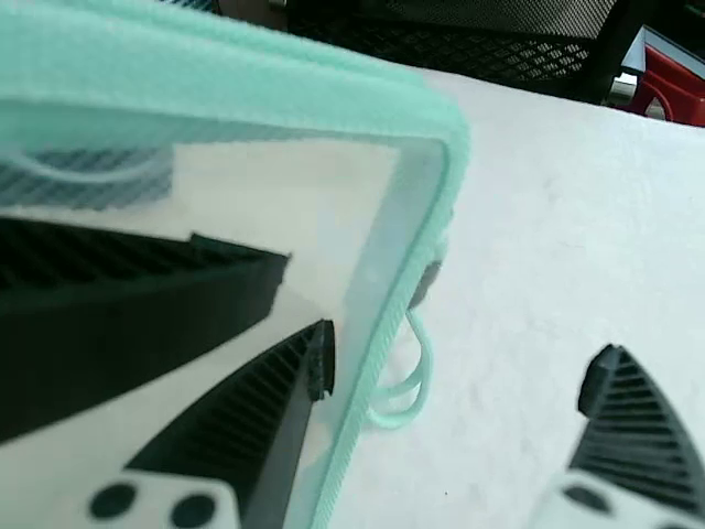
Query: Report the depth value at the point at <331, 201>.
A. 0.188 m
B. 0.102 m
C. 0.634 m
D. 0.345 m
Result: D.
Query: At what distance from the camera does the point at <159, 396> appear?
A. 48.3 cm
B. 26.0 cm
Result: B.
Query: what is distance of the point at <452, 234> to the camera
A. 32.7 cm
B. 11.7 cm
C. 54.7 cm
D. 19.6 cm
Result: A.
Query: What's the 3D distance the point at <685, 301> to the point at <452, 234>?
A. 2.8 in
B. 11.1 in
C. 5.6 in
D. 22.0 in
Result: C.
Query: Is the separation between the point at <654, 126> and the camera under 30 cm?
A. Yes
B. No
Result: B.
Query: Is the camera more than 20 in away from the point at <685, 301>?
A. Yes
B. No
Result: B.
